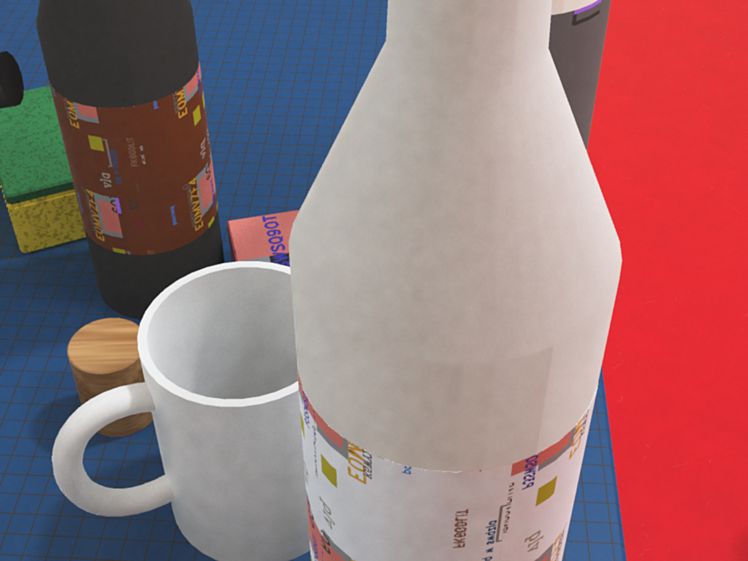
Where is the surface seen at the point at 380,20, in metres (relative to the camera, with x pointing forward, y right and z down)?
(0.694, 0.004, -0.166)

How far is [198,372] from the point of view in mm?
412

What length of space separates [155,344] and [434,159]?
0.634 feet

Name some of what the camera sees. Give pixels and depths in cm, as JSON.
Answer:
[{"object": "mug", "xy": [205, 440], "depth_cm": 35.3}]

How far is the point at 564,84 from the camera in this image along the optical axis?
423mm

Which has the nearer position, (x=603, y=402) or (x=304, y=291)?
(x=304, y=291)

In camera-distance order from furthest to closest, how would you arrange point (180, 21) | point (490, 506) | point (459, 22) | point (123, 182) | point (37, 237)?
point (37, 237) → point (123, 182) → point (180, 21) → point (490, 506) → point (459, 22)

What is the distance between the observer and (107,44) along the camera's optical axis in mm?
400

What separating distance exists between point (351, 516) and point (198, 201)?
22.6 centimetres

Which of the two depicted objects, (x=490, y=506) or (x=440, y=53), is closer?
(x=440, y=53)

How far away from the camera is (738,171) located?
2.049 meters

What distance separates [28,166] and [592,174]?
1.174ft

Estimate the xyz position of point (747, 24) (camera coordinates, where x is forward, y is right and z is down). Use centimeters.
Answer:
(245.2, 84.3, -57.8)

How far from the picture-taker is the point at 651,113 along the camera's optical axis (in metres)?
2.191

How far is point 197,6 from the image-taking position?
70.8 centimetres

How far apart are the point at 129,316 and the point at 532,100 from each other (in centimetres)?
32.5

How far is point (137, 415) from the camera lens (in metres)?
0.441

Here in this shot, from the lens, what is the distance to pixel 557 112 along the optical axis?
215mm
